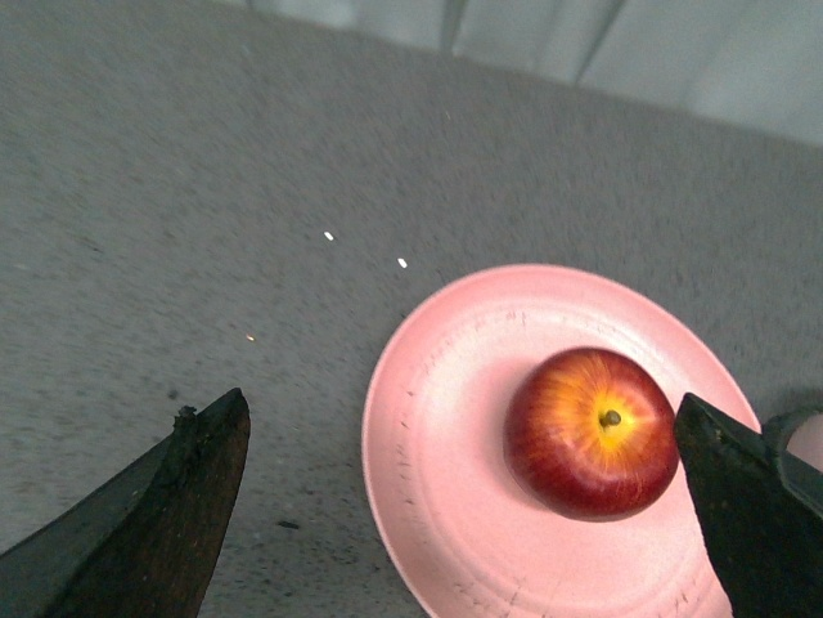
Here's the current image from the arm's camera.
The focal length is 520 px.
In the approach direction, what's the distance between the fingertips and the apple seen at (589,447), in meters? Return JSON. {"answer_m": 0.083}
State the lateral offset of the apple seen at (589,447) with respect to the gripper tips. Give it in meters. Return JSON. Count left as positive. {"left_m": -0.066}
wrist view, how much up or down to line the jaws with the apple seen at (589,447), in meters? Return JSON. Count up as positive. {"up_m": -0.091}
